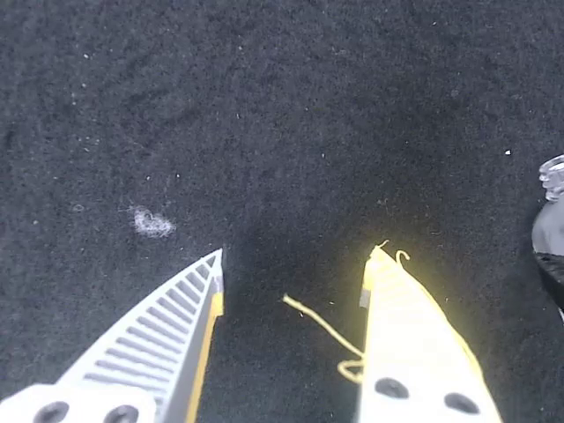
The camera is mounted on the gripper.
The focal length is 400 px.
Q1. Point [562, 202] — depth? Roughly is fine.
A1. I'd say 0.16 metres.

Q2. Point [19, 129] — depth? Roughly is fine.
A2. I'd say 0.14 metres.

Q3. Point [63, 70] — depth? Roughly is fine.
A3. I'd say 0.14 metres.

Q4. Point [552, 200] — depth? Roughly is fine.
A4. I'd say 0.17 metres.

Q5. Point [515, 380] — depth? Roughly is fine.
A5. I'd say 0.17 metres.

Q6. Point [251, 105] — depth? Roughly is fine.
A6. I'd say 0.15 metres.

